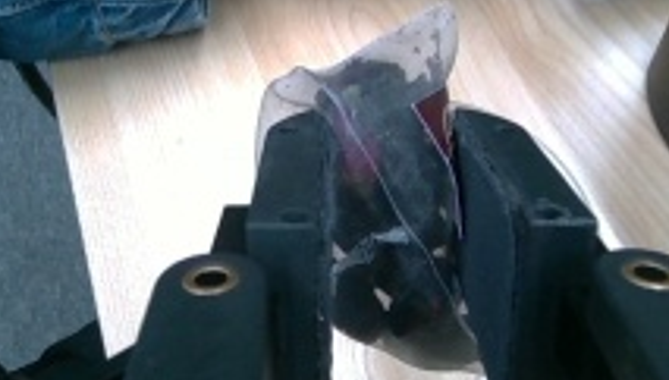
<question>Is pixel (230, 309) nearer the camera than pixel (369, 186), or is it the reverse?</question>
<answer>pixel (230, 309)</answer>
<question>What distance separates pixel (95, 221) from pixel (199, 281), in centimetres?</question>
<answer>19.3 centimetres</answer>
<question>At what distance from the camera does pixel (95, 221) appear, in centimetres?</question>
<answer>25.1 centimetres</answer>
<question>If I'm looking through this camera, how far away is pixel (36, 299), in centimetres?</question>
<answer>105.7 centimetres</answer>
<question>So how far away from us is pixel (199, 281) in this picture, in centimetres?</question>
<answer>7.2 centimetres</answer>
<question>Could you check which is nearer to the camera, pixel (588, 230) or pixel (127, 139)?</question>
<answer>pixel (588, 230)</answer>
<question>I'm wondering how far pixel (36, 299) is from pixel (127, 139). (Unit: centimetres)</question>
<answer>89.5 centimetres</answer>
